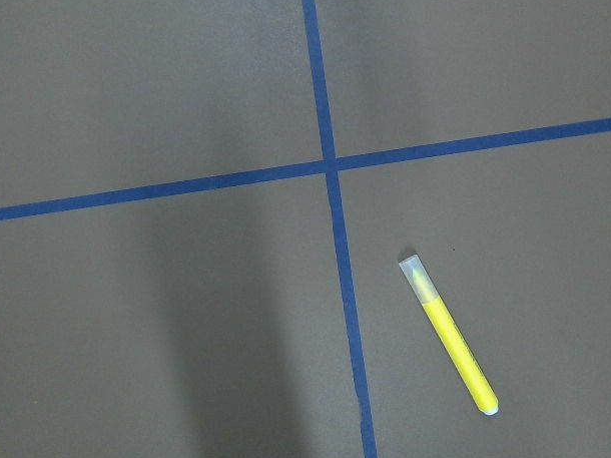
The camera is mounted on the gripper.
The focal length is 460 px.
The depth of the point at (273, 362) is 37.3 cm.
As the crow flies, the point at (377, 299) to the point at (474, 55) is 20.5 cm.
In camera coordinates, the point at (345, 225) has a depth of 36.6 cm.
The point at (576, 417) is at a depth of 36.1 cm.
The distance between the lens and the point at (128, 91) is 37.2 cm.
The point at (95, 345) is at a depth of 38.1 cm.
